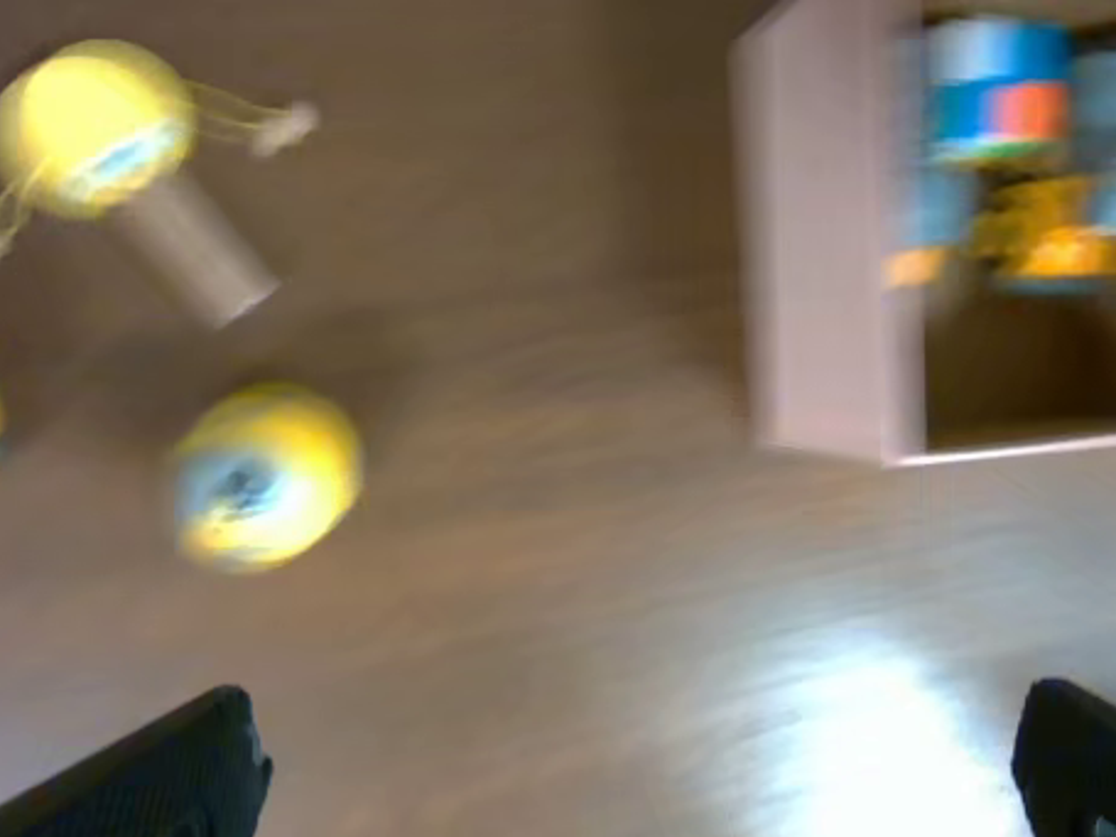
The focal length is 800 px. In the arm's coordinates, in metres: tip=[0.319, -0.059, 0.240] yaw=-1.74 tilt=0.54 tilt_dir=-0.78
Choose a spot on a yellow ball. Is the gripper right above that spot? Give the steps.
Yellow ball: at (271, 450)
Where the gripper would land: (450, 510)
Error right in the picture ≈ -0.063 m
Error up in the picture ≈ 0.027 m
Picture right, in the arm's axes = (cos(yaw), sin(yaw)) = (cos(-1.74), sin(-1.74)) = (-0.168, -0.986)
Picture up, in the arm's axes = (-sin(yaw), cos(yaw)) = (0.986, -0.168)
Move = error right * picture right + error up * picture up = -0.063 * (-0.168, -0.986) + 0.027 * (0.986, -0.168) = (0.037, 0.058) m
Target = tip + move = (0.319, -0.059) + (0.037, 0.058) = (0.356, -0.001) m
Length of the move = sqrt(0.037^2 + 0.058^2) = 0.069 m
Lined up (within 0.02 m)? 0.069 >= 0.02, so no
